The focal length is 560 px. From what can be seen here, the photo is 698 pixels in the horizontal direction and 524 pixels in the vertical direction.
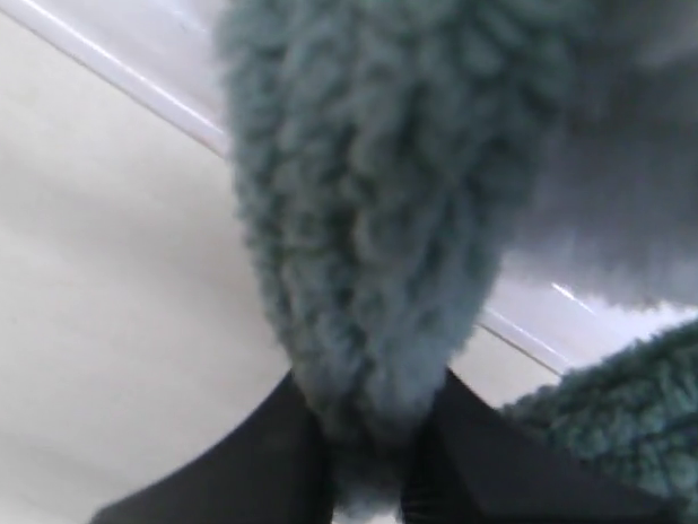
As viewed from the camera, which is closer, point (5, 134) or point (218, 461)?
point (218, 461)

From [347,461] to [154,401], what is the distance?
0.265 ft

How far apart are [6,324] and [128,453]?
46mm

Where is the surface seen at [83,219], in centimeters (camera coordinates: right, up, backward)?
(-6.6, 1.0, -13.7)

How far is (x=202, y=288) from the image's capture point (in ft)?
0.48

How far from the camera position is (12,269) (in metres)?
0.14

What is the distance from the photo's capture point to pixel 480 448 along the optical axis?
0.234 feet

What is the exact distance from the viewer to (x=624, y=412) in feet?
0.29

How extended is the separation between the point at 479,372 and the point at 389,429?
0.305 feet

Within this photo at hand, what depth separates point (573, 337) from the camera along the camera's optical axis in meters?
0.17

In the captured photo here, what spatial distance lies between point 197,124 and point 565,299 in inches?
4.58

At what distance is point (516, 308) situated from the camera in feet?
0.53

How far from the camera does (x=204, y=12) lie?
13.3 centimetres

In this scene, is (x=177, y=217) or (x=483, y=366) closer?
(x=177, y=217)

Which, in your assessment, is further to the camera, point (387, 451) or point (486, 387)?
point (486, 387)

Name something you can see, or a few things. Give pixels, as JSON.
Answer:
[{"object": "green scarf", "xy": [367, 219]}]

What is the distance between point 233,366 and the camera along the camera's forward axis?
0.15 m

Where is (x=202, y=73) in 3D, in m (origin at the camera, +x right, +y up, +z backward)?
(-0.036, 0.046, -0.136)
